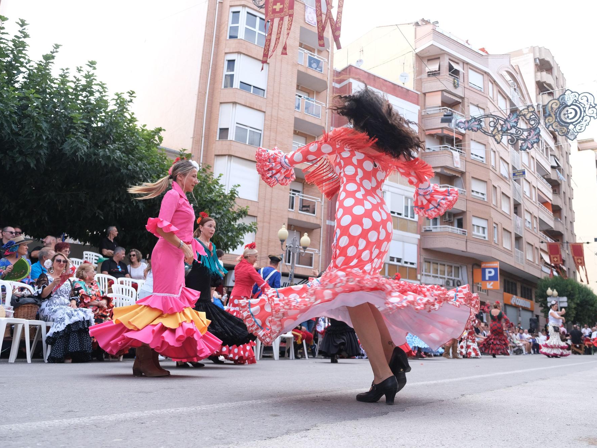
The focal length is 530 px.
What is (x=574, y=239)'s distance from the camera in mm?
61437

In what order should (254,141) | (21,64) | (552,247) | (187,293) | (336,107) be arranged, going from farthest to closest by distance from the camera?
1. (552,247)
2. (254,141)
3. (21,64)
4. (187,293)
5. (336,107)

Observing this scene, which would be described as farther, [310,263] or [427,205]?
[310,263]

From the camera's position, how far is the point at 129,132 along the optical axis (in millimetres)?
15614

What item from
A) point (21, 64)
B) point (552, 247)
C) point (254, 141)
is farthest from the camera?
point (552, 247)

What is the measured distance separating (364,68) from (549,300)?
73.9 ft

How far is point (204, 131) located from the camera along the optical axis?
2786 cm

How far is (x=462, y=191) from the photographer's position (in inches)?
1449

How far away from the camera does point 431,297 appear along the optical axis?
3429 millimetres

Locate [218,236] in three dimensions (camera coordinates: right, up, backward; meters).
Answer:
(-2.66, -0.42, -17.84)

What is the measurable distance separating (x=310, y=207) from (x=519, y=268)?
68.8 ft

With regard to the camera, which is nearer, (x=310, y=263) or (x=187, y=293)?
(x=187, y=293)

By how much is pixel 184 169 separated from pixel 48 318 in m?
3.64

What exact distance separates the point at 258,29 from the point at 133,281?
75.5ft

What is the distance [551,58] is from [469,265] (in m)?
31.8

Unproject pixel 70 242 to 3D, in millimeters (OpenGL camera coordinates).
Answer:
(-8800, -720, -20727)

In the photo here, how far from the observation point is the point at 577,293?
4410 cm

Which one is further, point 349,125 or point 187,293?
point 187,293

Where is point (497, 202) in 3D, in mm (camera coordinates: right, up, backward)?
(14835, 1617, -39534)

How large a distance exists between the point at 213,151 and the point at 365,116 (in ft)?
78.5

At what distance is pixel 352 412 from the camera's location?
3013 mm

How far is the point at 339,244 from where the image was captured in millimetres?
3678

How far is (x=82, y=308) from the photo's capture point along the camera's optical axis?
7.45 metres
